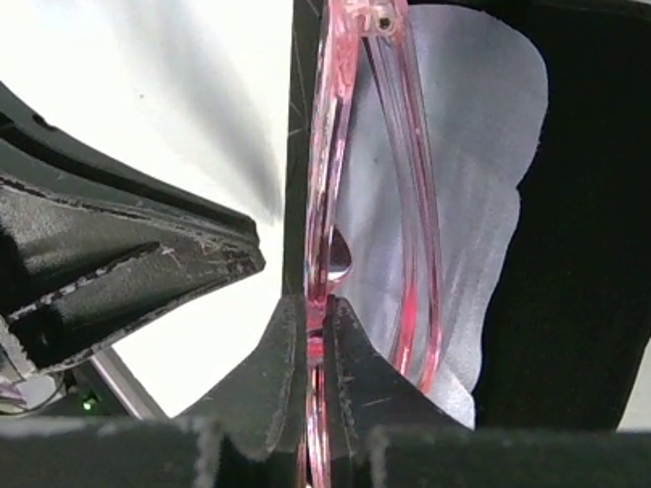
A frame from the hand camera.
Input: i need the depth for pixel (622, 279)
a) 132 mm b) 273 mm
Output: a
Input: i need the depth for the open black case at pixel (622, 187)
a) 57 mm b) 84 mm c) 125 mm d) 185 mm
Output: c
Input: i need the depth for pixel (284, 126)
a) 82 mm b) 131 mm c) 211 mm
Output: c
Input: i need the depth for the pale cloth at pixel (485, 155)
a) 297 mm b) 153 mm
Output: b
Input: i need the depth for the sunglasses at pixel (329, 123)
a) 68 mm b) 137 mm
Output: b
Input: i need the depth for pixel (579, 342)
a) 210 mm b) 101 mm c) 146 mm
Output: c
